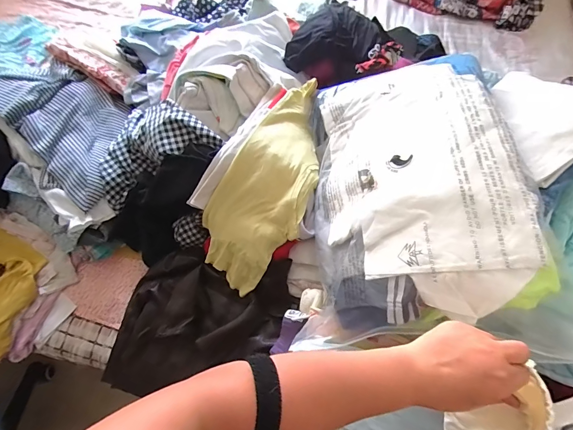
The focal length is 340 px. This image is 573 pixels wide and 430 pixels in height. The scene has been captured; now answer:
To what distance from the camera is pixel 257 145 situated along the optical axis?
0.699m

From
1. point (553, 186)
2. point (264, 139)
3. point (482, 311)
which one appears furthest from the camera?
point (264, 139)

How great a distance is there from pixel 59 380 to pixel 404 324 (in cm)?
119.4

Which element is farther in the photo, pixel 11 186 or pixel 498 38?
pixel 498 38

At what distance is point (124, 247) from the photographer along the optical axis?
0.832 meters

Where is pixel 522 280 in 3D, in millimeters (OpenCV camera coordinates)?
(308, 85, 442)

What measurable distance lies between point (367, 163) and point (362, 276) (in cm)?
21.4

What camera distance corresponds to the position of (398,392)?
11.89 inches

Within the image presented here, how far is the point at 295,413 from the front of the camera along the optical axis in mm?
272

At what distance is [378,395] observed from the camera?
0.984 ft

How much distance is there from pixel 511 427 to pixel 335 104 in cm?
61.3

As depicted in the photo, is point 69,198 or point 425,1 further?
point 425,1

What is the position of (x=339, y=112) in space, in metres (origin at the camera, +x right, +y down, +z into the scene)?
(0.113, -0.218, 0.725)

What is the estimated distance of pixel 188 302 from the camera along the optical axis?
72.3cm

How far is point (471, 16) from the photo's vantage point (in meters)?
1.164

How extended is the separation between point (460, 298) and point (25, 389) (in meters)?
1.311

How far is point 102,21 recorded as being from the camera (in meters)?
1.241

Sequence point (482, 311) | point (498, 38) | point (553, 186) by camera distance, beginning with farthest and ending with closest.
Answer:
point (498, 38) > point (553, 186) > point (482, 311)

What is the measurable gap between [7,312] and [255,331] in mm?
543

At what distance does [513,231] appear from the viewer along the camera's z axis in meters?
0.460

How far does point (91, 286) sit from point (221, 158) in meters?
0.458

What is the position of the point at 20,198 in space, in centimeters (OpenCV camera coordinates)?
(-61.8, -4.0, 79.0)

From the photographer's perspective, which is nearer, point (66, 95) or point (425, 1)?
point (66, 95)
